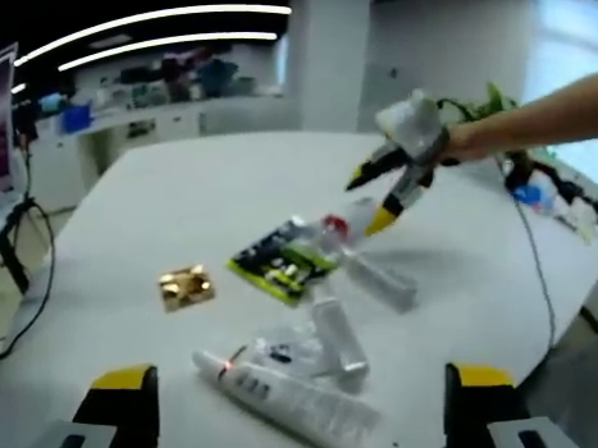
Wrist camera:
Between the surface at (62, 191) and the long tube at (300, 405), the one closer to the camera is the long tube at (300, 405).
In camera coordinates, the surface at (401, 421) has a depth of 17.6 cm.
Looking at the surface at (380, 41) and the surface at (423, 370), what sits nearer the lens is the surface at (423, 370).
As for the surface at (354, 385) and the surface at (187, 327), the farther away is the surface at (187, 327).
Judging by eye, the surface at (174, 412) is 17.1 cm from the camera.
The segment joining the long tube at (300, 405) and the surface at (423, 370) has a length of 13.4 cm.
